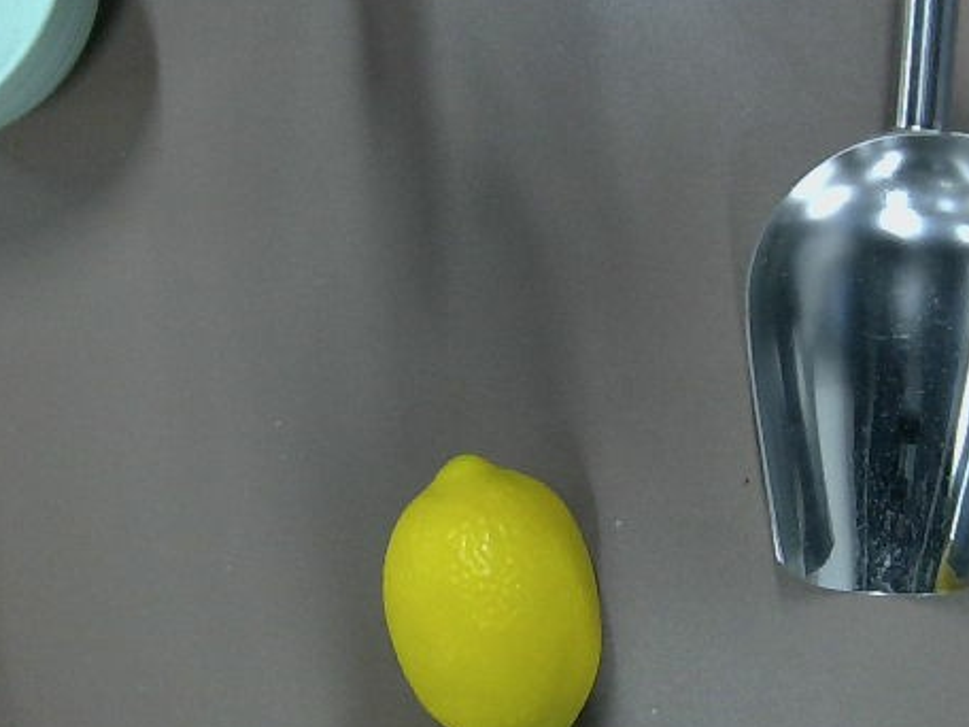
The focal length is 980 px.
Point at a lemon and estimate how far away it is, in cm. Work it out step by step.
Location: (489, 579)
Edge pixels: (437, 719), (551, 491)
Apparent span = √((551 − 437)² + (719 − 491)²) = 255 px
Real span ≈ 7.5 cm
Distance = focal length × real span ÷ apparent span = 980 × 7.5 ÷ 255 = 28.8 cm
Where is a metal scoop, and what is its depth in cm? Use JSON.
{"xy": [914, 281], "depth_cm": 29.5}
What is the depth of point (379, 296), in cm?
35.3
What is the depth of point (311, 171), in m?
0.358
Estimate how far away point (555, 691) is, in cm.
28.8
